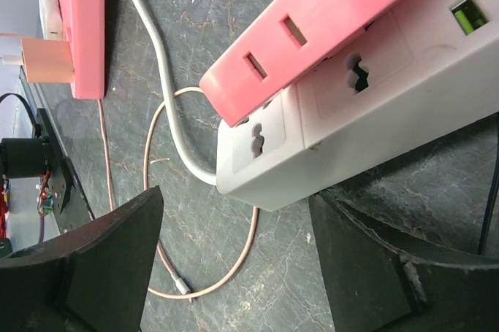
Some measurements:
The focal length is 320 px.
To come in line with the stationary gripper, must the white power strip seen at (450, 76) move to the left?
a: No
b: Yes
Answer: b: Yes
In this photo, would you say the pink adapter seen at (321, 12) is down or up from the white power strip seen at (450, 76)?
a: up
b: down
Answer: a: up
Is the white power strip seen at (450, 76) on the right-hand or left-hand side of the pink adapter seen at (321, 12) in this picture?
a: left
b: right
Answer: b: right
